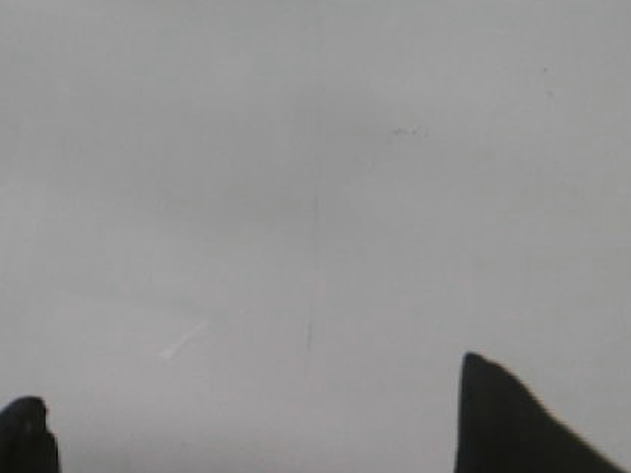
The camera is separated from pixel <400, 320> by 31.8 cm.
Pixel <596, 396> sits 32.9 cm from the camera.
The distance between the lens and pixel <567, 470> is 8.9 cm.
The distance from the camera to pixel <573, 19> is 26.8 cm.
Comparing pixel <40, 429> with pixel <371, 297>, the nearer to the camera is pixel <40, 429>.
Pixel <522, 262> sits 30.6 cm from the camera.
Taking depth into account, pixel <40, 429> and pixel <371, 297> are 22.1 cm apart.
